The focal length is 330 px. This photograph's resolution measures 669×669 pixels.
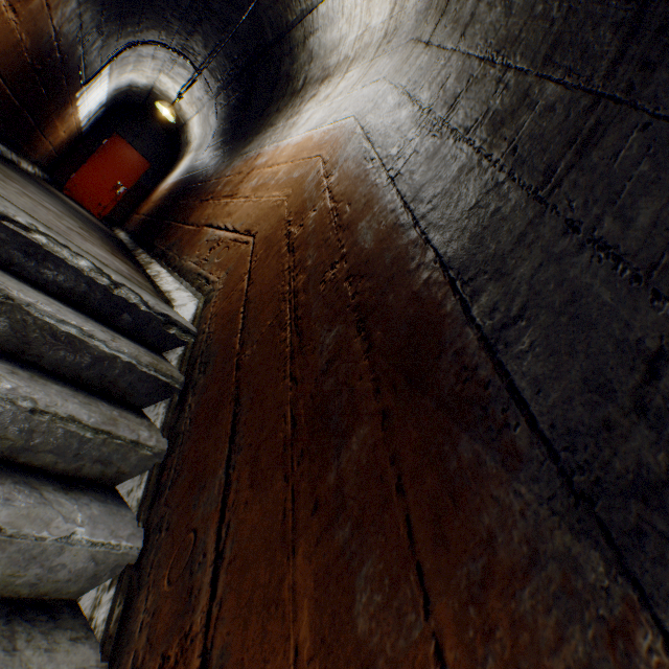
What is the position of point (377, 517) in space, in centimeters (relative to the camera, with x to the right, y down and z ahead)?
(8, 35, 64)

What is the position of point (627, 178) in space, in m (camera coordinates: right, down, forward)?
(0.62, -0.33, 0.71)

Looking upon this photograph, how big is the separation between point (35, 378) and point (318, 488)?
977 mm

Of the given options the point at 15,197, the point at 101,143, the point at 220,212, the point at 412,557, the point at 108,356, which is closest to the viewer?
the point at 412,557

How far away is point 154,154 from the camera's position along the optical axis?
937 centimetres

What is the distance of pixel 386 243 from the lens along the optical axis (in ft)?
3.67

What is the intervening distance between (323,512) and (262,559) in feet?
0.60

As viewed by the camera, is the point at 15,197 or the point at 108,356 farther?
the point at 15,197

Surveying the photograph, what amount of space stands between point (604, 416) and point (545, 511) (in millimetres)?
173

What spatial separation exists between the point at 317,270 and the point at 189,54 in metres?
6.32

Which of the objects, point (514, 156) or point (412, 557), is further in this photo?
point (514, 156)

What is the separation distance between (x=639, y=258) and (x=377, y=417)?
585 mm

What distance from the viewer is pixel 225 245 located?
2207mm

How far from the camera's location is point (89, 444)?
1064mm

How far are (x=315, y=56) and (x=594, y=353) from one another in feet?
13.0

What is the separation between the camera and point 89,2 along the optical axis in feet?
10.5

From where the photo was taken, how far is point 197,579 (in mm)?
824

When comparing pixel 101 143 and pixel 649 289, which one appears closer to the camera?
pixel 649 289

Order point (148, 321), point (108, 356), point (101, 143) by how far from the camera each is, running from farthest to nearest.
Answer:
point (101, 143), point (148, 321), point (108, 356)

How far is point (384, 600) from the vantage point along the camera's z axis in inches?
22.1

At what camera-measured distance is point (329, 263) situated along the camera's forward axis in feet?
4.16

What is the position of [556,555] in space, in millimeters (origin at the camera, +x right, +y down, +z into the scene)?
(309, 308, 466)

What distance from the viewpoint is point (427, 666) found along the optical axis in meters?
0.48
